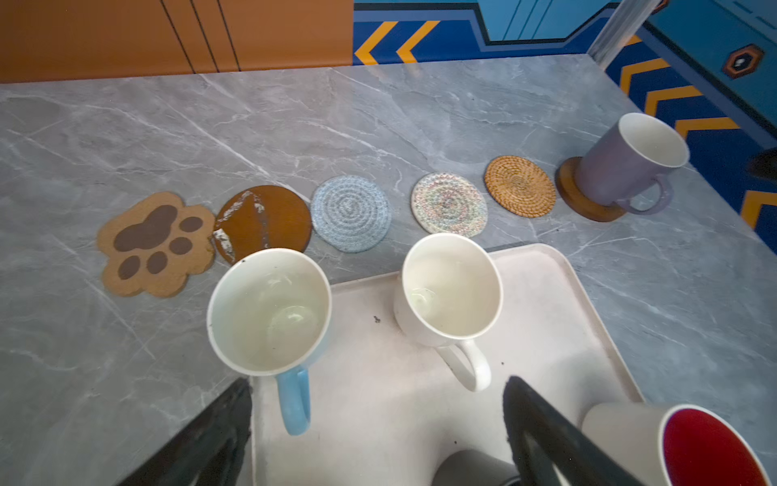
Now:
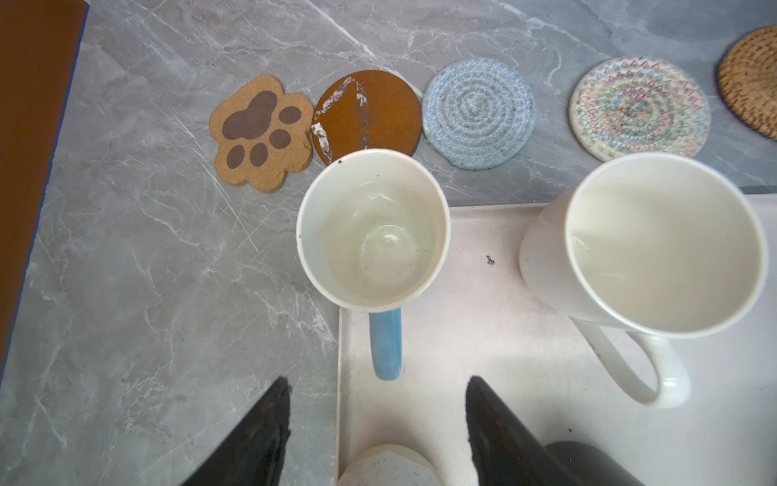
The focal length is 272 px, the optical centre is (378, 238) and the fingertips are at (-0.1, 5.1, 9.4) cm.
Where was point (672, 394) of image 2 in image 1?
[482, 378]
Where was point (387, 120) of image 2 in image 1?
[282, 222]
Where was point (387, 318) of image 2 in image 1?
[292, 377]
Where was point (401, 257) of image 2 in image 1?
[306, 332]
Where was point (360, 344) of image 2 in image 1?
[274, 426]
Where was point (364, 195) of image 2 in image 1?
[266, 284]
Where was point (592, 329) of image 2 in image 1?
[446, 351]
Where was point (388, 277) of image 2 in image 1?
[294, 351]
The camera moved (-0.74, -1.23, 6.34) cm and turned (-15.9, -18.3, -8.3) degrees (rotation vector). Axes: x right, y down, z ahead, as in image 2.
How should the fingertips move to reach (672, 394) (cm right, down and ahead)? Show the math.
Same point in image 1: (482, 378)
Lens distortion: small
With the camera's turn undone = (482, 378) rotated by (15.9, 18.3, 8.3) degrees = (560, 328)
Parallax in x = 560 - 672 = -112 px
Pixels from centre = 560 - 378 = 182 px
Depth = (focal length × move right - pixels from centre × move ahead) / parallax = (272 × (-0.74) - 182 × 6.34) / (-112) = (-201.28 - 1153.88) / (-112) = -1355.16 / (-112) = 12.1 cm
Right of the camera ≈ 13.1 cm
Down from the camera ≈ 6.5 cm
Offset = (right, down, depth) - fingertips = (13.1, 6.5, 12.1) - (-0.1, 5.1, 9.4) = (13.2, 1.4, 2.7) cm
Would closing now pinch that exact spot? no
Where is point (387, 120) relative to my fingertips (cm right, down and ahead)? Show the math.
Same point in image 1: (282, 222)
Lens distortion: small, but non-square pixels can throw off triangulation
Depth by eye ≈ 26.3 cm
Right of the camera ≈ 0.8 cm
Down from the camera ≈ -10.6 cm
Offset = (right, down, depth) - fingertips = (0.8, -10.6, 26.3) - (-0.1, 5.1, 9.4) = (0.9, -15.7, 16.9) cm
Would closing now pinch that exact spot? no
